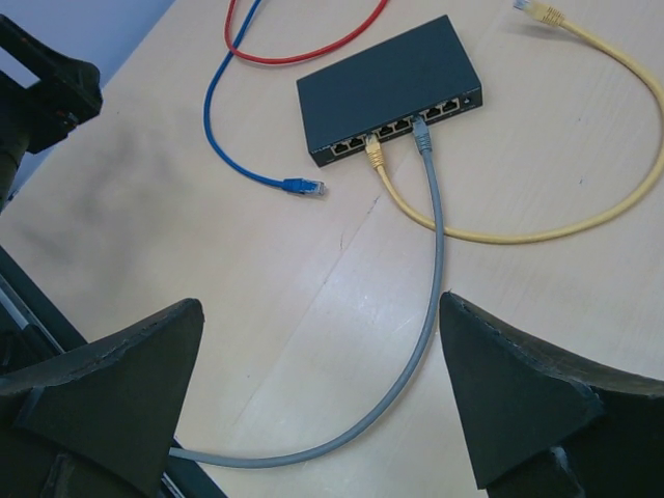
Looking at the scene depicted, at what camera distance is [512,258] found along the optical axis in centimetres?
29.4

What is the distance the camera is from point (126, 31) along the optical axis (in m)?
0.659

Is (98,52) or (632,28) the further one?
(98,52)

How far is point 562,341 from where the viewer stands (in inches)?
10.27

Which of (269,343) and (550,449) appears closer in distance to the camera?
(550,449)

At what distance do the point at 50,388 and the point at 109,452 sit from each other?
27 millimetres

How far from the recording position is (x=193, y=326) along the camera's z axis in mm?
139

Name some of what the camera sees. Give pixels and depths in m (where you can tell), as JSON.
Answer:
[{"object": "grey cable", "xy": [441, 250]}, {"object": "switch", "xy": [389, 87], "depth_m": 0.369}, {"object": "yellow plug", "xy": [374, 156], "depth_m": 0.359}, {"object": "grey plug", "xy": [420, 127], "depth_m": 0.351}, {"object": "blue plug", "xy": [303, 187], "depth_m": 0.378}]

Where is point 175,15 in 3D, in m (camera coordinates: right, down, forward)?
(-0.245, -0.367, 0.628)

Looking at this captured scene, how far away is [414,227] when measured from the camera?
0.333 m

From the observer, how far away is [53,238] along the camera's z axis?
0.506 meters

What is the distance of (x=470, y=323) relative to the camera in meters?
0.116

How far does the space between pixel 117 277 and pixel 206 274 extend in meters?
0.118

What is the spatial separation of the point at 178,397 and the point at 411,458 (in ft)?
0.636

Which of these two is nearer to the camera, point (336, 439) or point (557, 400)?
point (557, 400)

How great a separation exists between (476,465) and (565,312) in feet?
0.634

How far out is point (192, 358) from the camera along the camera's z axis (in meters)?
0.139

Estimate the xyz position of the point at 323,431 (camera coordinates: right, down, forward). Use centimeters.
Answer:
(-0.8, 12.9, 29.4)
